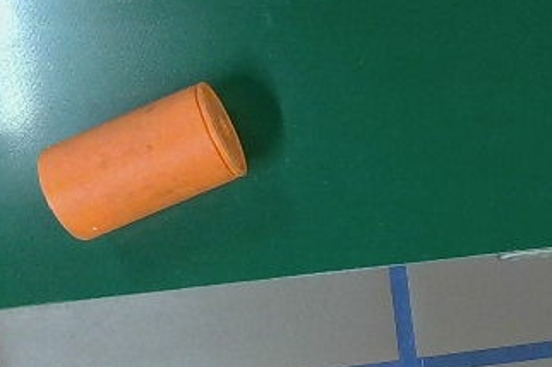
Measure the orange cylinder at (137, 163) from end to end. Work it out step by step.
Real size ≈ 8.9 cm
Edge pixels: (47, 201), (230, 125)
Size in the image = √((230 - 47)² + (201 - 125)²) = 198 px
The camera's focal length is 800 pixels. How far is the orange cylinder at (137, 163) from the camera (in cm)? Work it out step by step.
Distance = focal length · real size / size in the image = 800 · 8.9 / 198 = 36.0 cm
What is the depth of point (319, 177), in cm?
38.2
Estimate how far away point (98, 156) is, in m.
0.36
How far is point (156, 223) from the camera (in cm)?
38.6
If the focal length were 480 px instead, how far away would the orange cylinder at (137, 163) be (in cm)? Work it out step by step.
Distance = focal length · real size / size in the image = 480 · 8.9 / 198 = 21.6 cm
